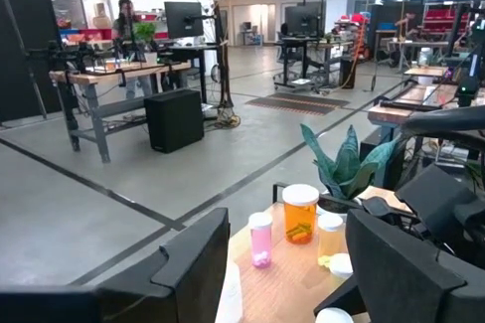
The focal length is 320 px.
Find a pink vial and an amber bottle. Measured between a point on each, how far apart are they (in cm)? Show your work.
Pink vial: at (259, 239), depth ≈ 36.5 cm
Amber bottle: at (299, 213), depth ≈ 40.5 cm
Difference in the image plane ≈ 5.5 cm
Depth difference = 40.5 − 36.5 = 4.0 cm
Total distance = √(difference in the image plane² + depth difference²) = √(5.5² + 4.0²) = 6.8 cm
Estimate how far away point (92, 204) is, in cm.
247.3
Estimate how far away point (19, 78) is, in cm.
407.8
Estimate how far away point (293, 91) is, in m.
5.861
